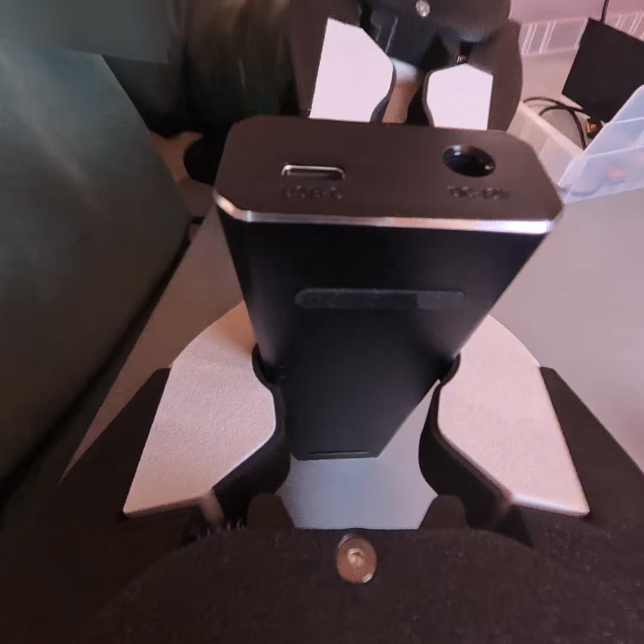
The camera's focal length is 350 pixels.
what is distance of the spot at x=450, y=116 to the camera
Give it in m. Around 0.122 m
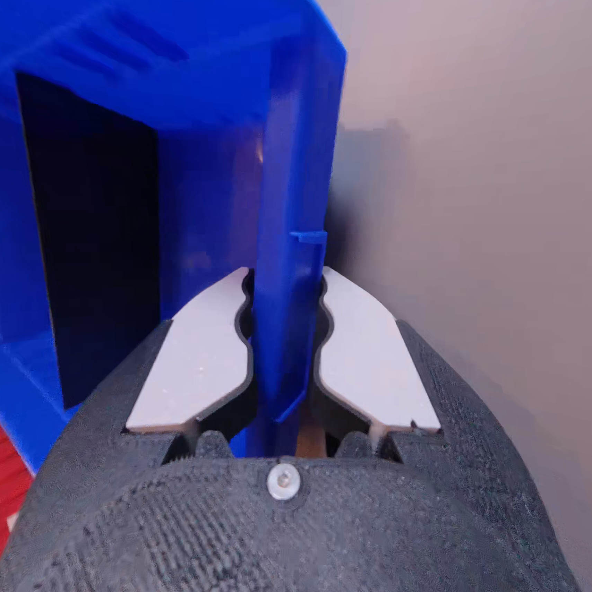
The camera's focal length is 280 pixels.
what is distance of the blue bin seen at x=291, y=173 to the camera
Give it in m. Around 0.090 m
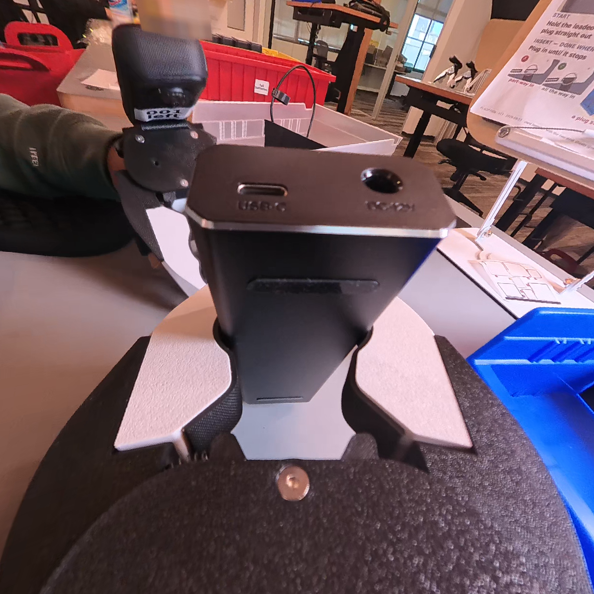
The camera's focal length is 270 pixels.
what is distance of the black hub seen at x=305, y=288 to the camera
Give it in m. Around 0.064 m
